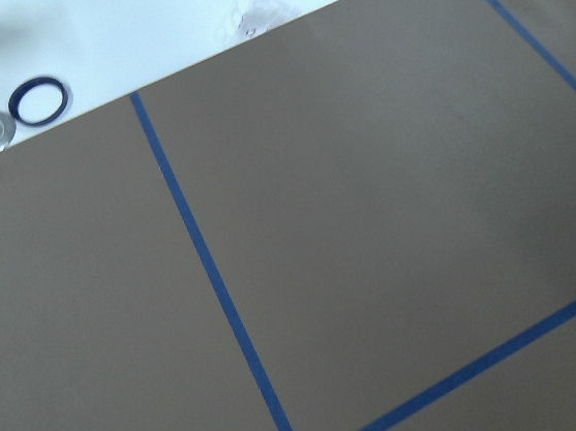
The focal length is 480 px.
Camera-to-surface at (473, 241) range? Roughly 425mm from the viewpoint.
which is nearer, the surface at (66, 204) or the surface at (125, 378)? The surface at (125, 378) is nearer.
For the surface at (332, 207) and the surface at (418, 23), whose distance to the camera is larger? The surface at (418, 23), it's more distant.
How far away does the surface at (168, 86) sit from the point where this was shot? Roughly 528mm.
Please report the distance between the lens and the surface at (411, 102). Maybe 494mm.
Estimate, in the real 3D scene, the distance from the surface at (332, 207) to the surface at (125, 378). I get 234mm.
